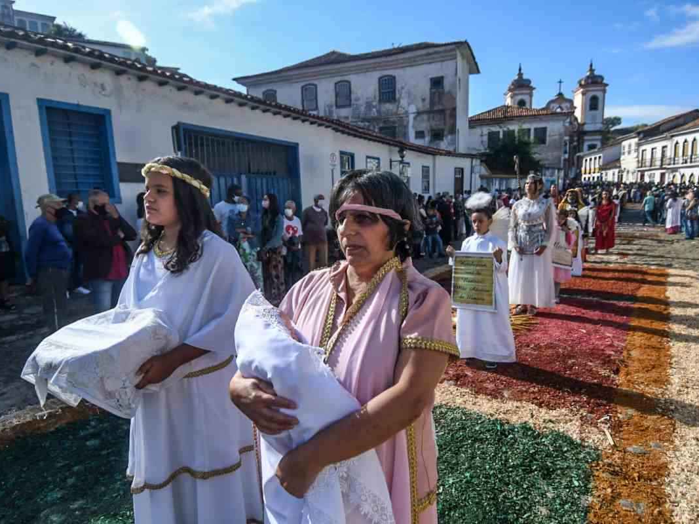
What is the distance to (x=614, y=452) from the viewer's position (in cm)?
311

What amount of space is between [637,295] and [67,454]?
8.64 metres

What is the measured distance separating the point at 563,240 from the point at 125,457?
730 centimetres

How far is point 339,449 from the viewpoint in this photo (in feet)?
4.17

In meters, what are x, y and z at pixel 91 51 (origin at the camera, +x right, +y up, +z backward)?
(-4.24, 3.47, -7.42)

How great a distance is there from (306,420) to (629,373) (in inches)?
175

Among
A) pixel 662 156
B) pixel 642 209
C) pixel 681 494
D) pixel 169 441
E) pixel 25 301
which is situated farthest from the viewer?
pixel 662 156

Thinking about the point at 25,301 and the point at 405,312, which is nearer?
the point at 405,312

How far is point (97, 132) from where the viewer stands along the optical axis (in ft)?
26.8

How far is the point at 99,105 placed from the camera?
26.3ft

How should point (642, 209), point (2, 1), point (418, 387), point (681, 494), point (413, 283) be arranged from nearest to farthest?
point (418, 387), point (413, 283), point (681, 494), point (642, 209), point (2, 1)

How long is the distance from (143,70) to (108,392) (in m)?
7.98

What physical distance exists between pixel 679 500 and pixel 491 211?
3.22 m

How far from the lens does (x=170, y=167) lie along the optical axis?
2.26 m

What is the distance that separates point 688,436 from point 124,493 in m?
4.04

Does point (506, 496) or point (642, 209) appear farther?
point (642, 209)

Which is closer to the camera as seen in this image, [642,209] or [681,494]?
[681,494]

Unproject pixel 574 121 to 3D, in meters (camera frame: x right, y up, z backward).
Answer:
(33.56, 20.95, -64.37)

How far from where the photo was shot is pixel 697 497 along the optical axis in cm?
259

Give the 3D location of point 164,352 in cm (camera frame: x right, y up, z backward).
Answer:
(-84, -41, -202)

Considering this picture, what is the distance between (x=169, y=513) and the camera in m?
2.15

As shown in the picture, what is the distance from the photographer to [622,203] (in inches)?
1115

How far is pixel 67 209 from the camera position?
7.01m
